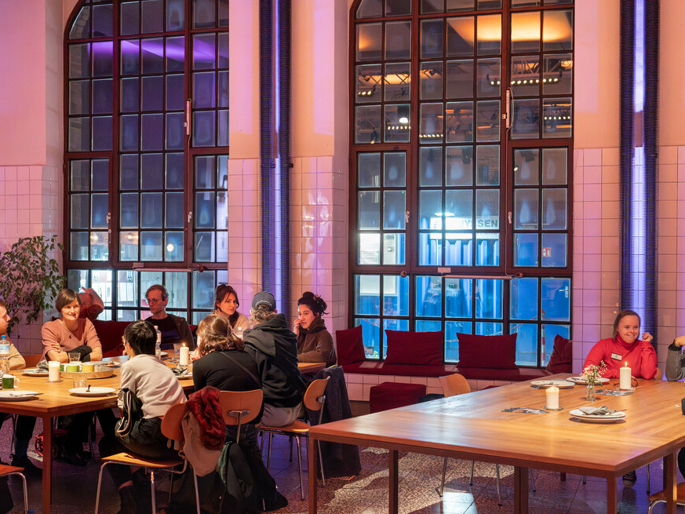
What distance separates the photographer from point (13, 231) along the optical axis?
30.7 feet

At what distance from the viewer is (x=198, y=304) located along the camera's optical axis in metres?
9.26

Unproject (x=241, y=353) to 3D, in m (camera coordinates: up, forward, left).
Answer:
(-0.55, 5.20, 0.58)

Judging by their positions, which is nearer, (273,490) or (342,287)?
(273,490)

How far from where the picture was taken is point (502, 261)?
8.52 metres

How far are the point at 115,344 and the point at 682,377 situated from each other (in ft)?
16.7

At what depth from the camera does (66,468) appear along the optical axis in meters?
6.33

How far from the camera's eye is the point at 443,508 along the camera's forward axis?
5.47m

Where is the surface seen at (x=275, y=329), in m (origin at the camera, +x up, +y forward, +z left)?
(-0.44, 5.64, 0.42)

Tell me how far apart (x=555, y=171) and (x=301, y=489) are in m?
4.12

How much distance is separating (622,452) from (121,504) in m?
2.65

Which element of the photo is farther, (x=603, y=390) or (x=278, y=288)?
(x=278, y=288)

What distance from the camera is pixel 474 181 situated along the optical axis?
863cm

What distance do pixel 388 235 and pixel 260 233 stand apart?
1.22 metres

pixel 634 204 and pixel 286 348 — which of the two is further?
pixel 634 204

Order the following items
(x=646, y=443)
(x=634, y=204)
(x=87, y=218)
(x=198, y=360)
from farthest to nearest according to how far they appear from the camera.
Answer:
(x=87, y=218) → (x=634, y=204) → (x=198, y=360) → (x=646, y=443)

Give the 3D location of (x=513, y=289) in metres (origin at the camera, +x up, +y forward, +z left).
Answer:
(-0.30, 8.53, -1.56)

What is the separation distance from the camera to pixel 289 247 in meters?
8.49

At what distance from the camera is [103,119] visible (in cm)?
961

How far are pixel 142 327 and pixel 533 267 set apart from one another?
15.2 ft

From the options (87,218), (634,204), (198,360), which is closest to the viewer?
(198,360)

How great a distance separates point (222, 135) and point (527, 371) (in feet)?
12.3

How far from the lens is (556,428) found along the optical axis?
420 cm
